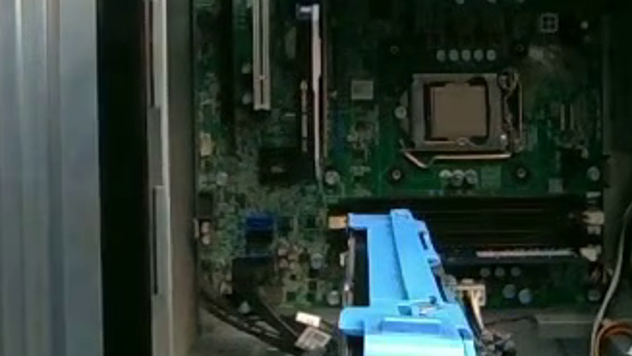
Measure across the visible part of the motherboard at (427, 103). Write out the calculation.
Physical size ≈ 24.2 cm
Opposite edges: (196, 103), (602, 103)
Size in pixels = 602 − 196 = 406 px
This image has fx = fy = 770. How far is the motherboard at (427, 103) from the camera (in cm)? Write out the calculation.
Depth = focal length × physical size / size in pixels = 770 × 24.2 / 406 = 45.9 cm
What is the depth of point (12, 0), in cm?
47.5
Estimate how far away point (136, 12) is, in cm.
30.3
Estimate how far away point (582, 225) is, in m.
0.445
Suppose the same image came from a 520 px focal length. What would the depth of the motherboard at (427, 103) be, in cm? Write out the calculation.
Depth = focal length × physical size / size in pixels = 520 × 24.2 / 406 = 31.0 cm
